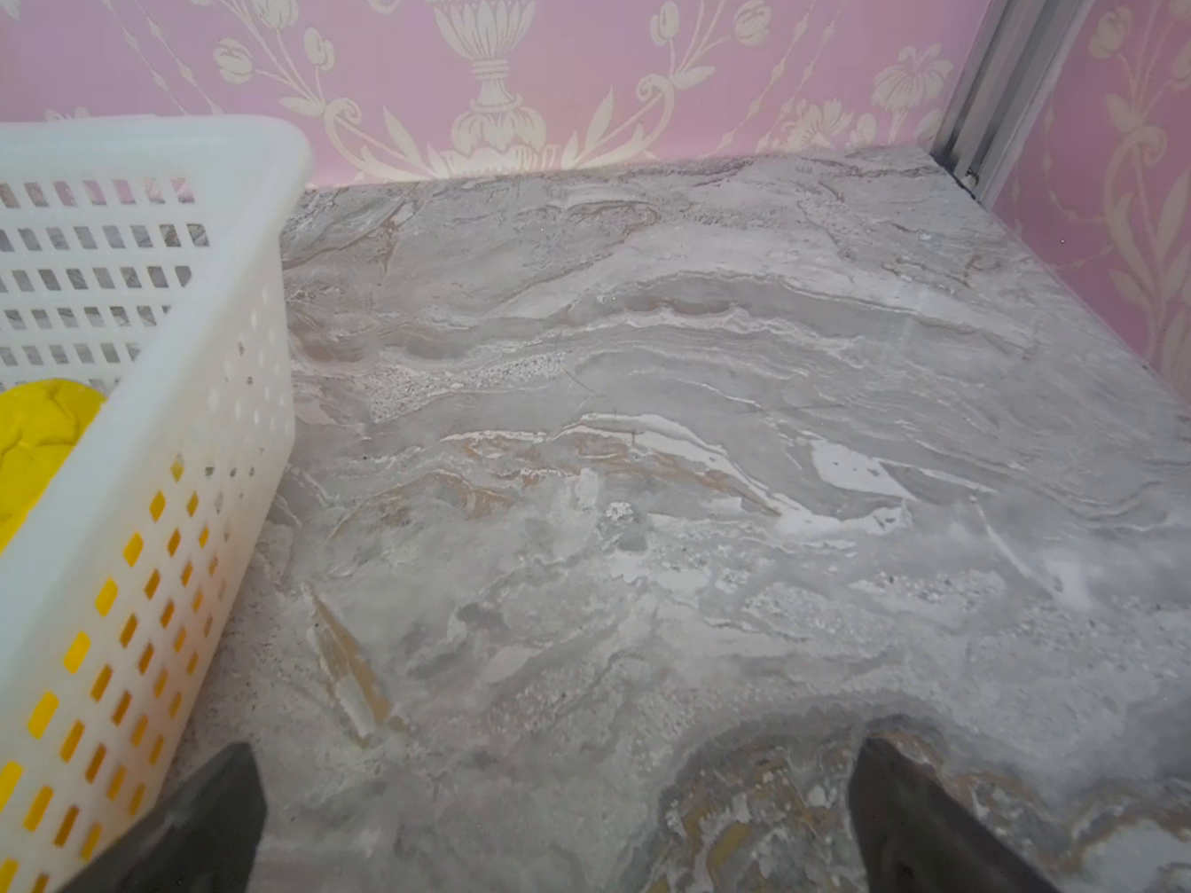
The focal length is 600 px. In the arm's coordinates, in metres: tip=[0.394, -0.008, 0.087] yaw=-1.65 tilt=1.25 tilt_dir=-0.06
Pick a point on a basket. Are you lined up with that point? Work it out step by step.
Basket: pixel (64, 154)
Spot straight below the gripper: (561, 878)
Gap right in the image ≈ -0.162 m
Gap up in the image ≈ 0.177 m
Image right, in the arm's axes = (cos(yaw), sin(yaw)) = (cos(-1.65), sin(-1.65)) = (-0.079, -0.997)
Image up, in the arm's axes = (-sin(yaw), cos(yaw)) = (0.997, -0.079)
Move = gap right × image right + gap up × image up = -0.162 × (-0.079, -0.997) + 0.177 × (0.997, -0.079) = (0.189, 0.148) m
Target = tip + move = (0.394, -0.008) + (0.189, 0.148) = (0.583, 0.140) m
Length of the move = √(0.189² + 0.148²) = 0.240 m
Lined up (within 0.02 m)? 0.240 ≥ 0.02, so no
